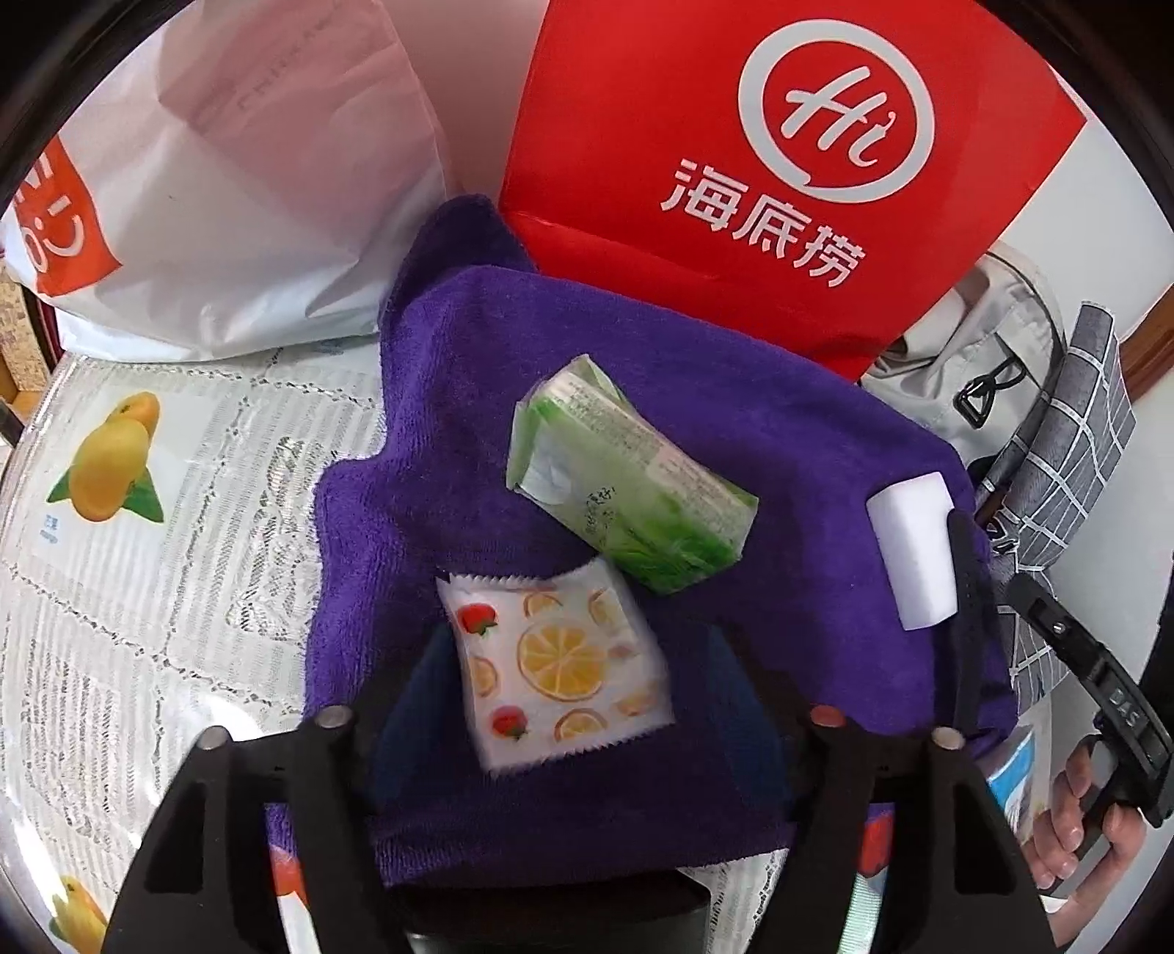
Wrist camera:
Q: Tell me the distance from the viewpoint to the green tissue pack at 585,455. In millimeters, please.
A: About 122 mm.
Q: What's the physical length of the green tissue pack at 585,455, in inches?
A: About 3.0 in.
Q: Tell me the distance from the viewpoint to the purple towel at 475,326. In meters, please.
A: About 0.155 m.
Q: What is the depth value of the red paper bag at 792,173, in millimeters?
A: About 127 mm.
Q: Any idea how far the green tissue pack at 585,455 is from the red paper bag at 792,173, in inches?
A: About 5.7 in.
